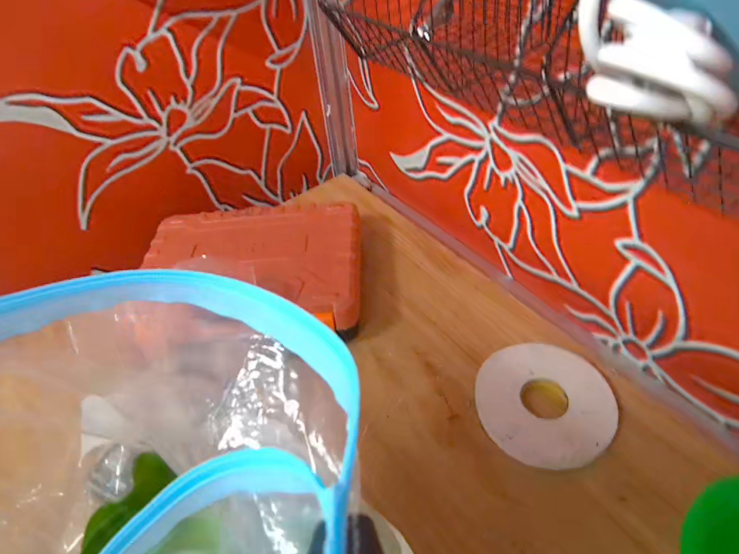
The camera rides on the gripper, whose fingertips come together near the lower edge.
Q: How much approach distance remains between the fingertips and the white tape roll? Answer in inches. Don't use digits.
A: Eleven inches.
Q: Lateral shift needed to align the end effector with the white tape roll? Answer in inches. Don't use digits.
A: Seven inches right.
